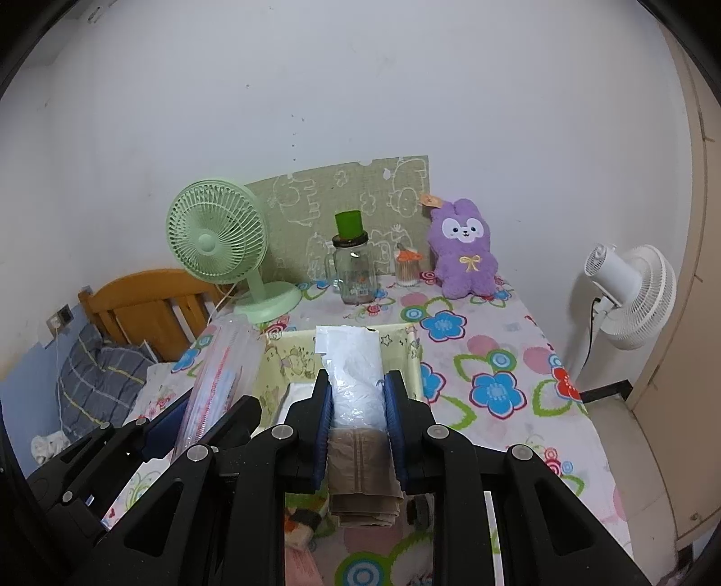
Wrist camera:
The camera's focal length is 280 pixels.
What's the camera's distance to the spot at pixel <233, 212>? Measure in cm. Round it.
42

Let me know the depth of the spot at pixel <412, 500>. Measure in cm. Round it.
21

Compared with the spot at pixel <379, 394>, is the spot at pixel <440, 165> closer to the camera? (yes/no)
no

